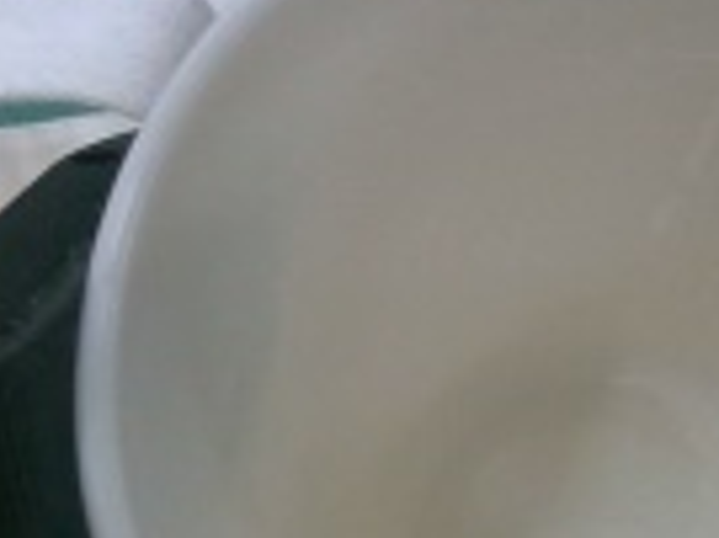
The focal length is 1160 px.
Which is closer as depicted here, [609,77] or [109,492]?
[109,492]

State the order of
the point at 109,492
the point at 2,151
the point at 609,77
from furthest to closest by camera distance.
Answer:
the point at 2,151 → the point at 609,77 → the point at 109,492

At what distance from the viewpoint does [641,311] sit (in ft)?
0.400

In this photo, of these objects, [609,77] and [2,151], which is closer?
[609,77]

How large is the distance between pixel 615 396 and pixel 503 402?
1.3 cm

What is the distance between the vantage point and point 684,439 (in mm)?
124

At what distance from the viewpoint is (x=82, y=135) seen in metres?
0.280

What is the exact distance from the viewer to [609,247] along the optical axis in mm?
117

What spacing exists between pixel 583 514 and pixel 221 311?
51mm

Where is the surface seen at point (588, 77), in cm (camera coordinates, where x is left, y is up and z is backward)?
(-2.1, 1.7, -10.3)

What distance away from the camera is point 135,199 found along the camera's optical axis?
85mm

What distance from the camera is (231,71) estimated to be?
3.52 inches

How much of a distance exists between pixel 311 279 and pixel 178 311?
0.055 ft

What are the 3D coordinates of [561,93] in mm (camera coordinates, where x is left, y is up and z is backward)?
(-18, 16, -103)

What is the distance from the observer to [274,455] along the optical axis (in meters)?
0.103

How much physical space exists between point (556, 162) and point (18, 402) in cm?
5.3

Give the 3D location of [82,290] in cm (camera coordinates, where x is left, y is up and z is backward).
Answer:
(1.9, -0.2, -8.4)

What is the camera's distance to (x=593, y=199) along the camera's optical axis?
112 mm

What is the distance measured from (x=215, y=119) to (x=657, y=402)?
6.3cm

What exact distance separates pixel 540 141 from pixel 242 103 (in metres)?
0.030

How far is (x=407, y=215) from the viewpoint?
107 millimetres

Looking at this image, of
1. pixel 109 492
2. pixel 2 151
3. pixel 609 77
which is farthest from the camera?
pixel 2 151
